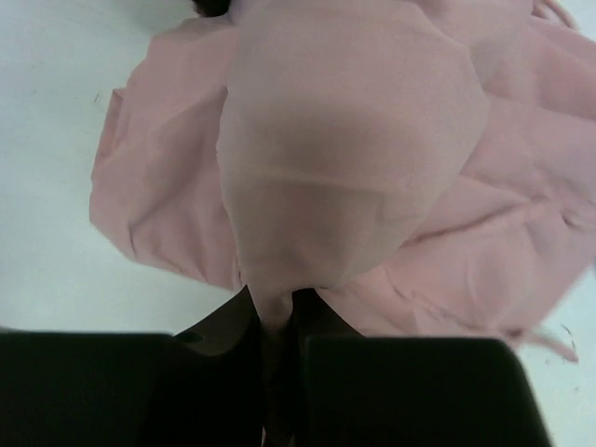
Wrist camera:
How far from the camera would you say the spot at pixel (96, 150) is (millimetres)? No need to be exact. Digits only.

245

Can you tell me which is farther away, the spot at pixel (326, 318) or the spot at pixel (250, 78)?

spot at pixel (250, 78)

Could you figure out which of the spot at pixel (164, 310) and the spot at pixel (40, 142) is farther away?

spot at pixel (164, 310)

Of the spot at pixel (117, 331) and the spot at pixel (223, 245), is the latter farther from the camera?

no

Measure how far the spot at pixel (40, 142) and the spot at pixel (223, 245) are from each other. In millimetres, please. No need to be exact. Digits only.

141

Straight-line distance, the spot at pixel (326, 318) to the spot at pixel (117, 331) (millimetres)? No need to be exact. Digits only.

270

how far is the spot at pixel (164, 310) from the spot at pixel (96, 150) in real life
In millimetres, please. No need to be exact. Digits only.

132

